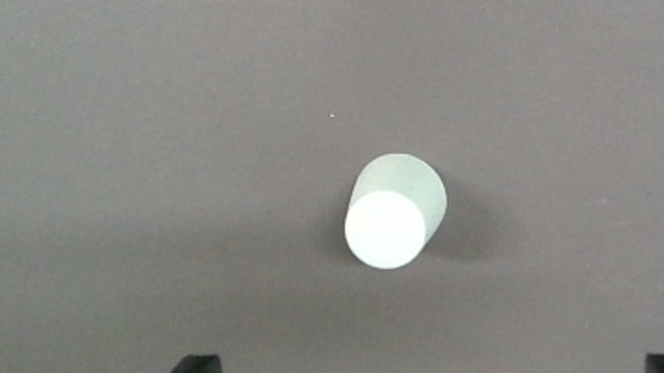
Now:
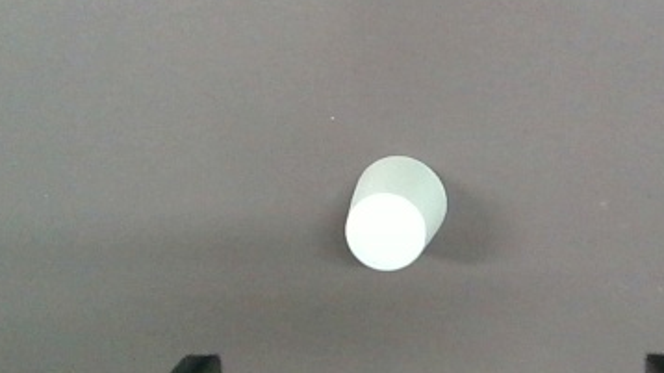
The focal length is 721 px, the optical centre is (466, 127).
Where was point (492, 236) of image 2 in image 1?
[492, 234]
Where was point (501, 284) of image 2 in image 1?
[501, 282]
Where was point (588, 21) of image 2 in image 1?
[589, 18]
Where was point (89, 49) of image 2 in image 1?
[88, 46]
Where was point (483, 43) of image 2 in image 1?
[483, 40]
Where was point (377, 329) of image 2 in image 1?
[377, 327]
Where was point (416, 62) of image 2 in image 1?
[416, 59]
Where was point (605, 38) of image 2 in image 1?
[606, 34]
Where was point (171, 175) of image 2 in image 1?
[170, 172]
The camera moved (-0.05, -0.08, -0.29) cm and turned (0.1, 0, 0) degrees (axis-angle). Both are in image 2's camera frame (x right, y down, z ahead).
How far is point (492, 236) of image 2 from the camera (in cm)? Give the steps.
Same point in image 1: (492, 234)
Lens distortion: small
Without the rotation = (492, 234) rotated by (-0.1, 0, 0) degrees = (492, 235)
Shift in y = 235 - 236 = -1 px, too small to triangulate
Estimated depth ≈ 58.5 cm
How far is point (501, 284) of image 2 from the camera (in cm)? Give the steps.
Same point in image 1: (501, 282)
Lens distortion: small
Without the rotation = (501, 282) rotated by (-0.1, 0, 0) degrees = (501, 283)
Shift in y = 283 - 284 = -1 px, too small to triangulate
Estimated depth ≈ 59.1 cm
